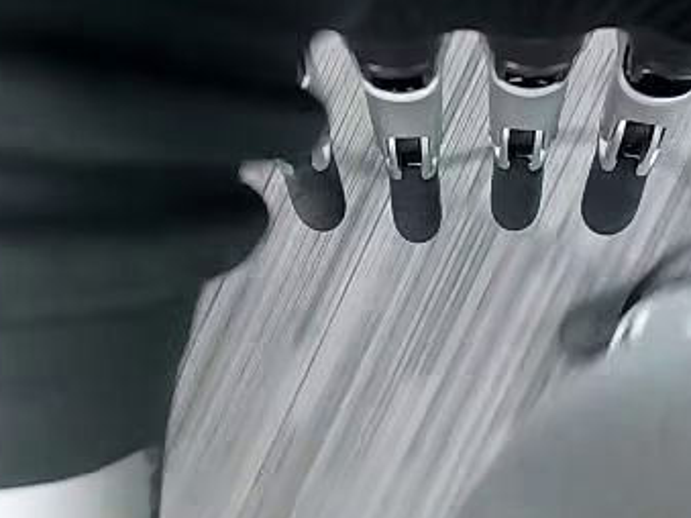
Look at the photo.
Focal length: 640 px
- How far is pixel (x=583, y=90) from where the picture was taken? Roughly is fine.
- 63 centimetres.
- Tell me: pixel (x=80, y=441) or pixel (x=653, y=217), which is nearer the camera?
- Pixel (x=80, y=441).
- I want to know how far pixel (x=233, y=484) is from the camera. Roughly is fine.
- 62 centimetres.
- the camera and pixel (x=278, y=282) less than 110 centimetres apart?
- Yes.
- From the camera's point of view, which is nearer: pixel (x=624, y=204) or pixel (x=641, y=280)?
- Pixel (x=624, y=204).
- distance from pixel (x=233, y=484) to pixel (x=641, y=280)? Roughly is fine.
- 44 centimetres.
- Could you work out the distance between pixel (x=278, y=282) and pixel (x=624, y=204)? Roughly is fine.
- 50 centimetres.
